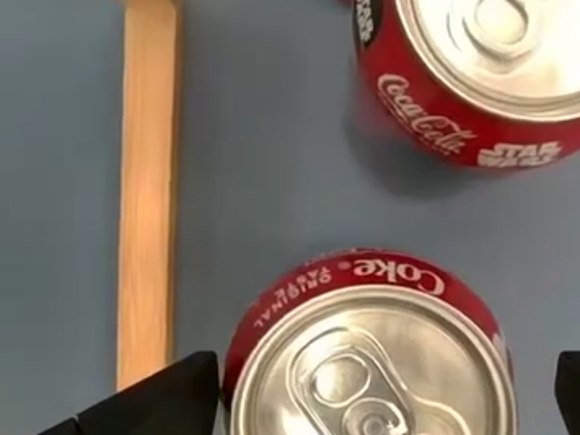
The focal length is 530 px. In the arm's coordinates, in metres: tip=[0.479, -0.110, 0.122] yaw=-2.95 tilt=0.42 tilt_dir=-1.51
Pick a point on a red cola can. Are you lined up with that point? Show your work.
Red cola can: pixel (369, 416)
Going straight down, the gripper lands at: (389, 376)
Error right in the image ≈ -0.006 m
Error up in the image ≈ -0.006 m
Image right, in the arm's axes = (cos(yaw), sin(yaw)) = (cos(-2.95), sin(-2.95)) = (-0.982, -0.190)
Image up, in the arm's axes = (-sin(yaw), cos(yaw)) = (0.190, -0.982)
Move = error right · image right + error up · image up = -0.006 · (-0.982, -0.190) + (-0.006) · (0.190, -0.982) = (0.005, 0.007) m
Target = tip + move = (0.479, -0.110) + (0.005, 0.007) = (0.484, -0.103) m
Distance to move = √(0.005² + 0.007²) = 0.009 m
Lined up (within 0.02 m)? 0.009 < 0.02, so yes
